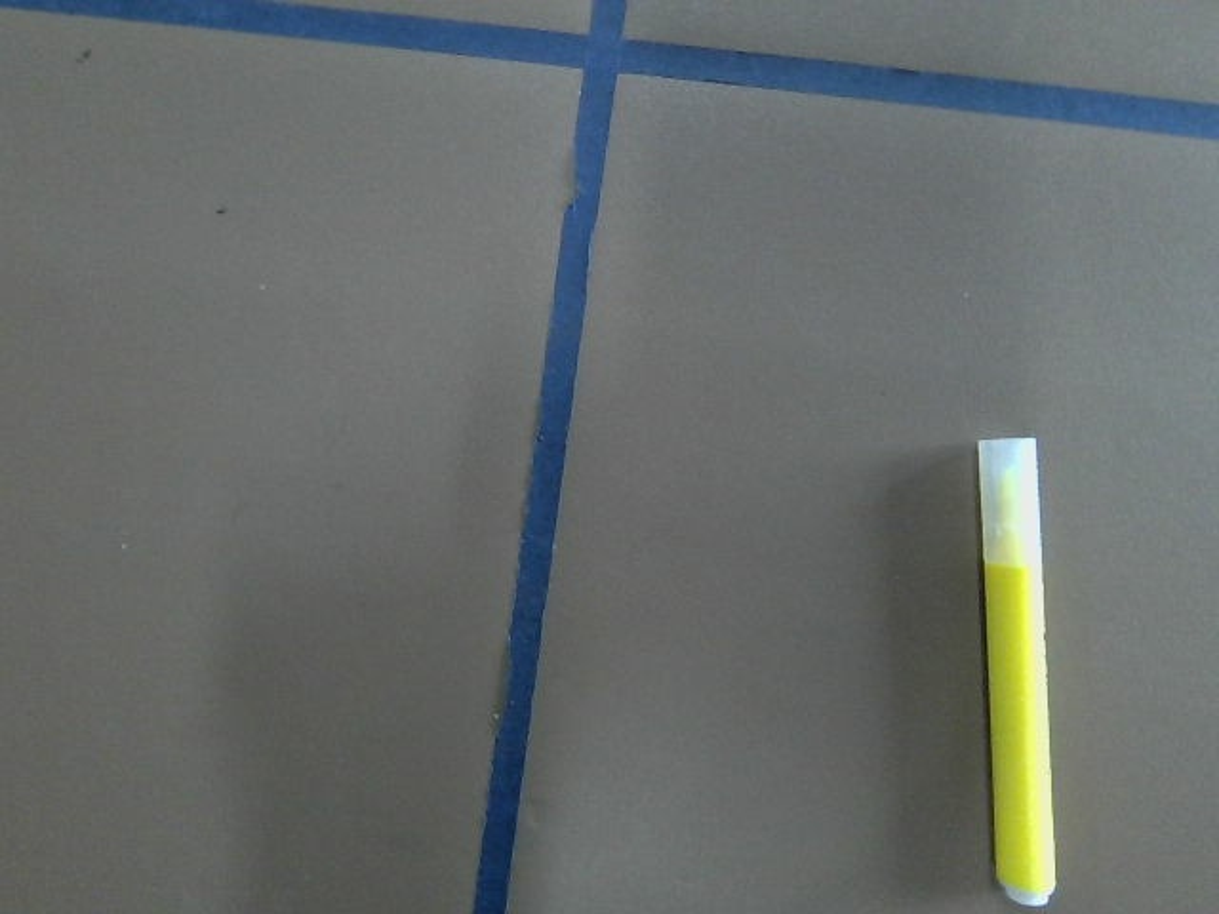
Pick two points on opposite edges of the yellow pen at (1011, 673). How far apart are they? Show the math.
True span ≈ 1.7 cm
Endpoints: (985, 674), (1046, 672)
Span in pixels = √((1046 − 985)² + (674 − 672)²) = 61 px
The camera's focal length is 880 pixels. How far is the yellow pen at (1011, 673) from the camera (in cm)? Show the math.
Depth = focal length × true span ÷ span in pixels = 880 × 1.7 ÷ 61 = 24.5 cm
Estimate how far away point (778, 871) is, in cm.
26.4
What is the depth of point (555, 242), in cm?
26.7
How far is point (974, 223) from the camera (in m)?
0.26
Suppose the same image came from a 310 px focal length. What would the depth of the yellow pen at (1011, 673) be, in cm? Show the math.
Depth = focal length × true span ÷ span in pixels = 310 × 1.7 ÷ 61 = 8.6 cm
